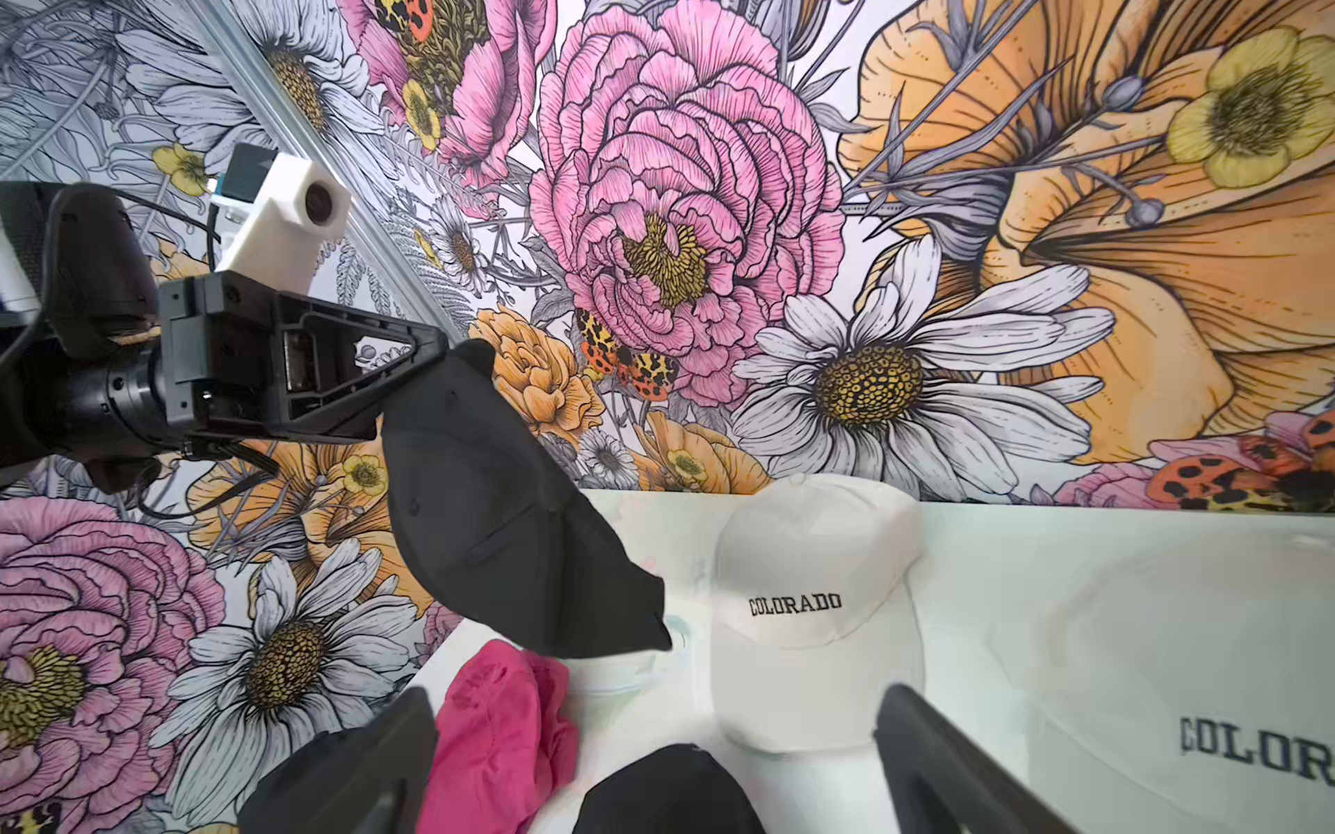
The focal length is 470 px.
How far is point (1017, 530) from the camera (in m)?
0.39
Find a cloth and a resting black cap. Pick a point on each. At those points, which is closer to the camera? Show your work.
Cloth: pixel (507, 748), depth ≈ 40.9 cm
Resting black cap: pixel (507, 543), depth ≈ 22.8 cm
Comparison: 22.8 < 40.9
Closer: resting black cap
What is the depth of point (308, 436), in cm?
24.7
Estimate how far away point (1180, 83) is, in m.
0.24
